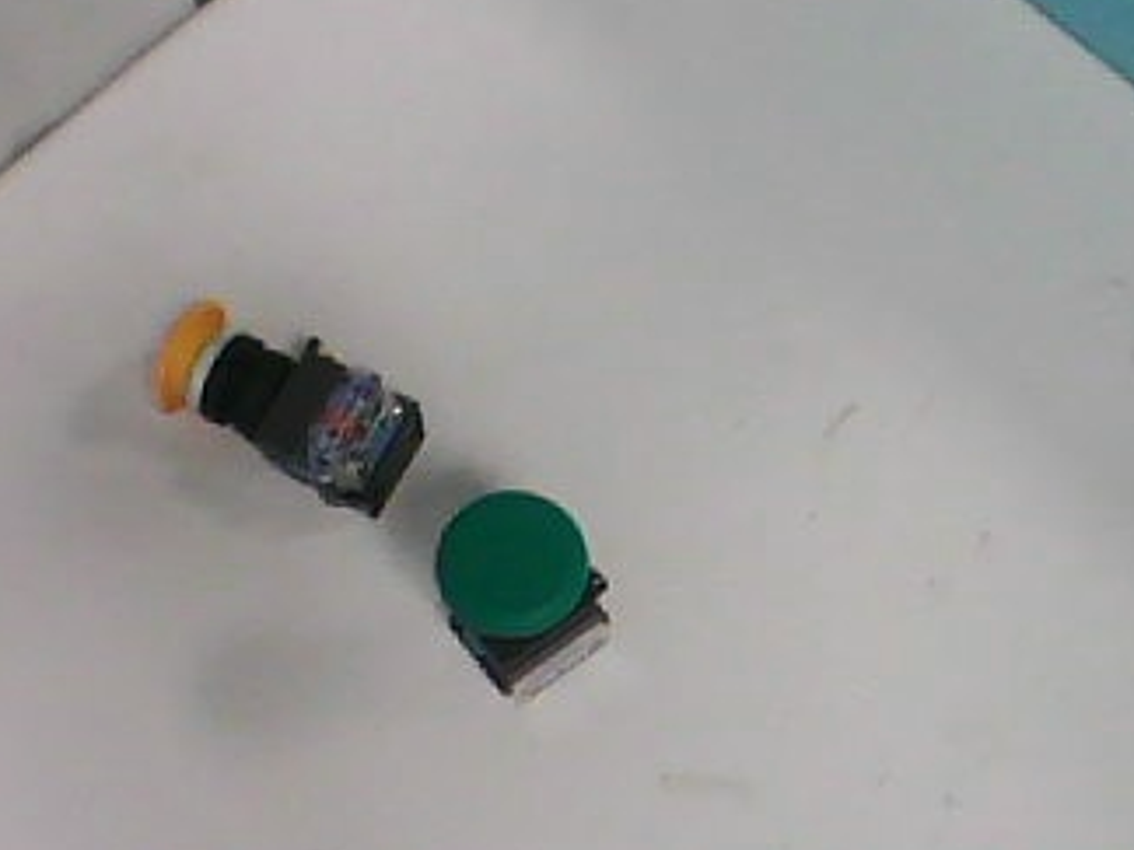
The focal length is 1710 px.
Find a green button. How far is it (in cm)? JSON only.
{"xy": [509, 554], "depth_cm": 42.9}
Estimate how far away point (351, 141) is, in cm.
56.1
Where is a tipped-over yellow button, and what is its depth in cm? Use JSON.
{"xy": [204, 323], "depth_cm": 51.7}
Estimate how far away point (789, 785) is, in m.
0.472
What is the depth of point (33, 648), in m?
0.536
